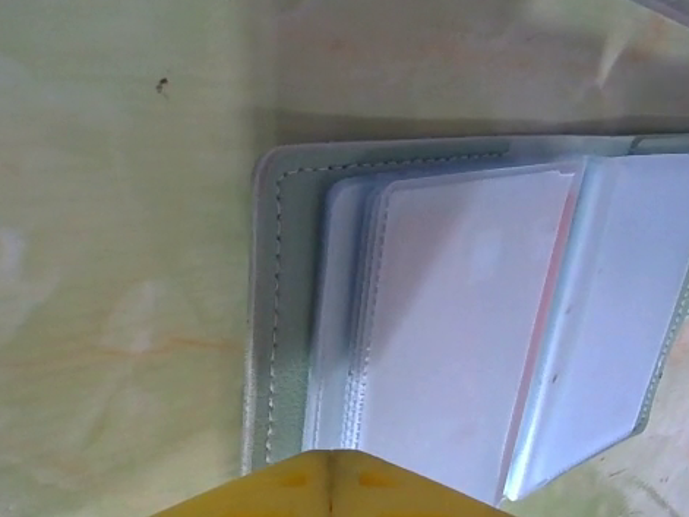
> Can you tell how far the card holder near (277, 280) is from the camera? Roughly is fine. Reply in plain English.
Roughly 4 in.
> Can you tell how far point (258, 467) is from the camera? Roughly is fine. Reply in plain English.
Roughly 4 in.
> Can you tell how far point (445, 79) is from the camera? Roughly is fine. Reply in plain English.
Roughly 4 in.
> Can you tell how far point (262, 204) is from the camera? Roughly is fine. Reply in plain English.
Roughly 3 in.
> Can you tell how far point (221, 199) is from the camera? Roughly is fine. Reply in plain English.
Roughly 3 in.
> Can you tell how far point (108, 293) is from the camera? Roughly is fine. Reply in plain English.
Roughly 3 in.
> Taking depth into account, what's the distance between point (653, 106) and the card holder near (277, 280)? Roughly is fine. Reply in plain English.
They're about 4 in apart.
